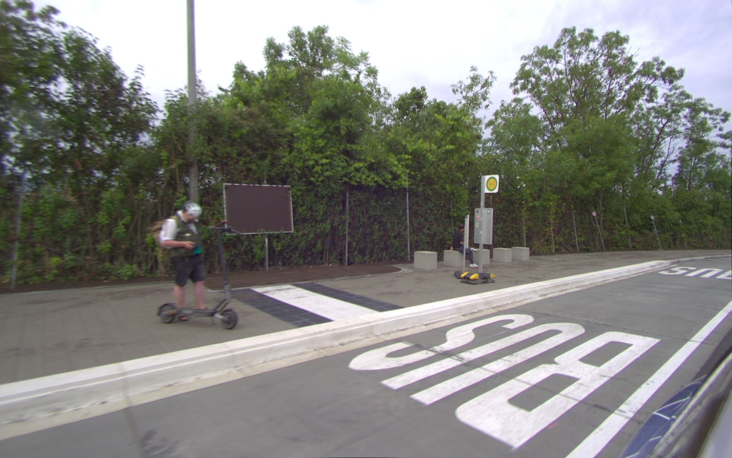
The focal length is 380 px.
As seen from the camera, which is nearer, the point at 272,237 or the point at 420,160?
the point at 272,237

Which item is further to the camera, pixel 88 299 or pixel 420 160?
pixel 420 160

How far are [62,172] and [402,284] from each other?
913 centimetres

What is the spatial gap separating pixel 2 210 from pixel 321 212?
6.89 m

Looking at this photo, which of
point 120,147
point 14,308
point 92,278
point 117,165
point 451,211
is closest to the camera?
point 14,308

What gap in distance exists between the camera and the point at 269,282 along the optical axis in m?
8.00

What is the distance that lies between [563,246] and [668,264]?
4605 mm

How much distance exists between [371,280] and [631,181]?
29.8 metres

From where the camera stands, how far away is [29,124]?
7.14 meters

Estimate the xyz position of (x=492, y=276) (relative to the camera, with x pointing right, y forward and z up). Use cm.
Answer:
(326, 939, -123)

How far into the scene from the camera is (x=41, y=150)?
8591 millimetres

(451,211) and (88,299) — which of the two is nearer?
(88,299)

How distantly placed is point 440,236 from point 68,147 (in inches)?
450

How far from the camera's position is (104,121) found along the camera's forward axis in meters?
7.81

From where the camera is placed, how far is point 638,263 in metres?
13.9

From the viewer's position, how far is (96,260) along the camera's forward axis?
8703mm

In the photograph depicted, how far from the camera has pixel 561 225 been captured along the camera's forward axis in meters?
19.8

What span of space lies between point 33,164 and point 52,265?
2.24 metres

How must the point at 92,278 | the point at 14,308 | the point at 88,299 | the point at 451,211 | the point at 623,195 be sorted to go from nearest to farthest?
the point at 14,308, the point at 88,299, the point at 92,278, the point at 451,211, the point at 623,195

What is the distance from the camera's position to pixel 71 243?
8.40 m

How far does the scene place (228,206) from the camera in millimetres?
9503

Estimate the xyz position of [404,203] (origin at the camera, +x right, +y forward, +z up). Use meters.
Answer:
(1.54, 13.31, 0.73)

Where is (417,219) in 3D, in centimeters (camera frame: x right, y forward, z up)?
(202, 1362, 18)
